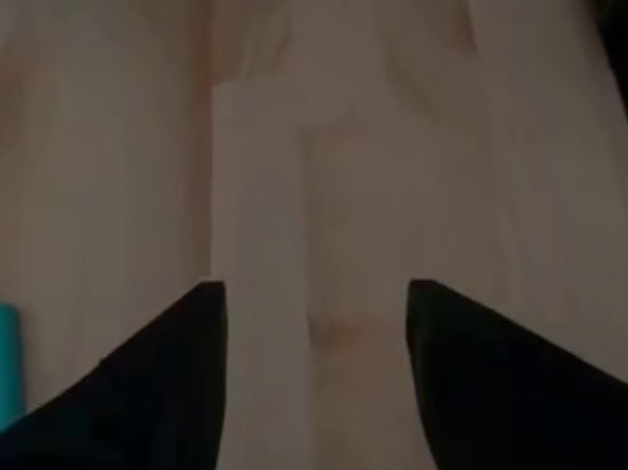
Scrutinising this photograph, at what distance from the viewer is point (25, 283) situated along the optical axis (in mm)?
328

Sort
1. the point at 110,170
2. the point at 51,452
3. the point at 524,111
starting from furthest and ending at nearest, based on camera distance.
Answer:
the point at 110,170, the point at 524,111, the point at 51,452

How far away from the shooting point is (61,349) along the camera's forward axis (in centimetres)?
31.3

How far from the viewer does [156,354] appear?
7.5 centimetres

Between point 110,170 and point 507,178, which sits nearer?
point 507,178

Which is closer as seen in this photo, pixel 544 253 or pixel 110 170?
pixel 544 253

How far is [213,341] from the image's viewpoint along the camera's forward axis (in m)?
0.087

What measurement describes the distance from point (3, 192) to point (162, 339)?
31.5 centimetres

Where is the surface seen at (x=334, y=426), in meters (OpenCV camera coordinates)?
(0.008, 0.080, 0.281)

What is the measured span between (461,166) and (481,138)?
1.7 centimetres

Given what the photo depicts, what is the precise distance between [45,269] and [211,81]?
0.436 ft

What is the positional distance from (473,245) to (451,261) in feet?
0.040

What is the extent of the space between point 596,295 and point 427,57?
0.139 metres

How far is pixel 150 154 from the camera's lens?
1.121 feet

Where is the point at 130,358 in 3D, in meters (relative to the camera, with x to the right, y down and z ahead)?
(-0.021, 0.014, 0.075)

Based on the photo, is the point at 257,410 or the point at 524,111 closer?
the point at 257,410

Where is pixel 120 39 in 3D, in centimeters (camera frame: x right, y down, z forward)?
(-11.5, -11.6, 37.3)

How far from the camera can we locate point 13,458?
3.4 centimetres

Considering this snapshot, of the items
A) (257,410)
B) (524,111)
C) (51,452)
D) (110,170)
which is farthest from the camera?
(110,170)

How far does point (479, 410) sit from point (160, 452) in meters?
0.038

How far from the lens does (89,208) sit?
1.106ft

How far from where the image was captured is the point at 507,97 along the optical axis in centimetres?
31.7

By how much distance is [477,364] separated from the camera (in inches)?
3.12
